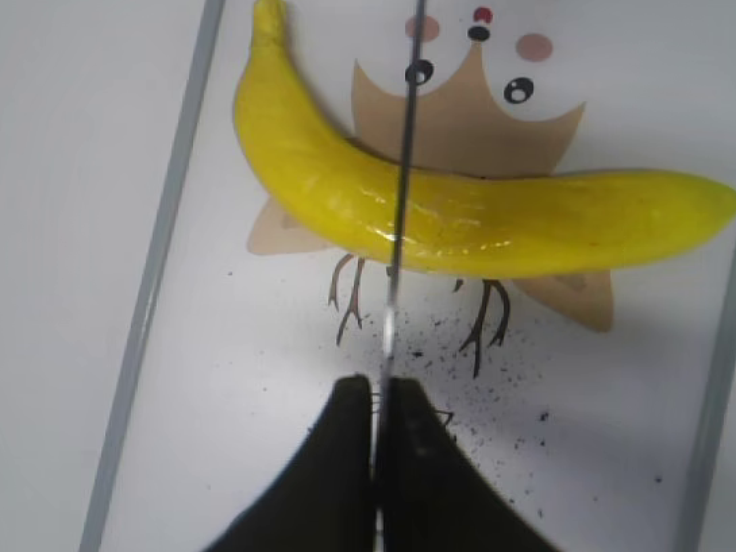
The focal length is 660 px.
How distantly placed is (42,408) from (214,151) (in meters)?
0.126

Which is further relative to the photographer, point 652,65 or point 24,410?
point 24,410

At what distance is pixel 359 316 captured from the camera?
0.838 feet

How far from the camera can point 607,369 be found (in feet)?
0.806

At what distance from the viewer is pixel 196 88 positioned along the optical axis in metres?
0.264

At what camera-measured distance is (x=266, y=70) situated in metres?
0.231

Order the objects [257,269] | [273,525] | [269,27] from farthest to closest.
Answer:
1. [257,269]
2. [269,27]
3. [273,525]

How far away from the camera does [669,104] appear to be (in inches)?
9.66

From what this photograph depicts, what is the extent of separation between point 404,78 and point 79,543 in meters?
0.224

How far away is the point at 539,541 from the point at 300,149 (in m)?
0.172

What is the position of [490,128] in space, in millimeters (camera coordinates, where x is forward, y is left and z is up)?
(250, -47, 56)

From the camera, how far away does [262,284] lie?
260 millimetres

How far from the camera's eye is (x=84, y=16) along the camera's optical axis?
272mm

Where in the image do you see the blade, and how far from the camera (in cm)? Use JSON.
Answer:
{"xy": [407, 151], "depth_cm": 25.2}

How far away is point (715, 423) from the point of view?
0.242 m

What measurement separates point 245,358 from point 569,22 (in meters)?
0.179

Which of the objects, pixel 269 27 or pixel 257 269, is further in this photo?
pixel 257 269

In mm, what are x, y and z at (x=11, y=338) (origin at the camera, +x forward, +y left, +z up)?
(276, 147, -25)
